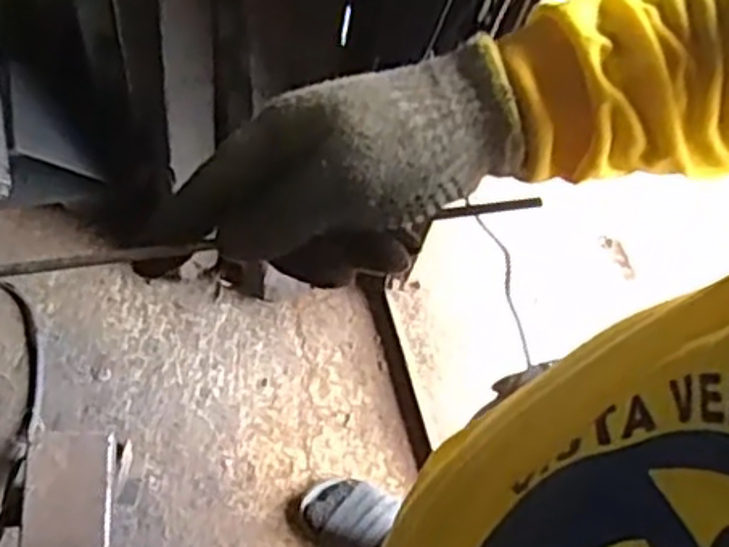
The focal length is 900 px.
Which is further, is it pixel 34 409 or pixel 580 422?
pixel 34 409

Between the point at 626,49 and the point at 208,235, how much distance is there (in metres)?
0.185

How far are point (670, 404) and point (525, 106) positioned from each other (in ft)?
0.458

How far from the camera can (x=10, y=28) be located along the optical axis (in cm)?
123.3

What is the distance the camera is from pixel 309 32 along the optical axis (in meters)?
1.087

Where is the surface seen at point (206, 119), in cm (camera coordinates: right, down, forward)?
(-20.5, -19.9, 114.7)

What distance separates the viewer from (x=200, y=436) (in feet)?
4.295

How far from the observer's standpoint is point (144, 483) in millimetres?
1270

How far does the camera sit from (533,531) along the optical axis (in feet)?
1.000

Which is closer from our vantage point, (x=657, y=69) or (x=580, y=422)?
(x=580, y=422)

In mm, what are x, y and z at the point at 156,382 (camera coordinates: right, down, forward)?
(-315, 165, 1334)

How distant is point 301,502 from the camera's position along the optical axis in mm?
1277

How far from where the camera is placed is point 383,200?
0.354 meters

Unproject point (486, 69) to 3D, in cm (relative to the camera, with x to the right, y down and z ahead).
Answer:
(4.8, -8.2, 37.0)

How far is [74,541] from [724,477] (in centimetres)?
84.5

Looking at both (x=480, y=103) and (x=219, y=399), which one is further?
(x=219, y=399)

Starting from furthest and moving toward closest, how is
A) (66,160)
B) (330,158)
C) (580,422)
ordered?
(66,160) > (330,158) > (580,422)

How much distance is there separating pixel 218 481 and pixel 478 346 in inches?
17.60

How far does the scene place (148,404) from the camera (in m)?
1.315

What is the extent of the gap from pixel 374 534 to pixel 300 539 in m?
0.107

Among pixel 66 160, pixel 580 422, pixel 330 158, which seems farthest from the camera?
pixel 66 160

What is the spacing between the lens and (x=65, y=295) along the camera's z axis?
134.7cm

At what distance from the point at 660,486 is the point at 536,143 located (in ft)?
0.521
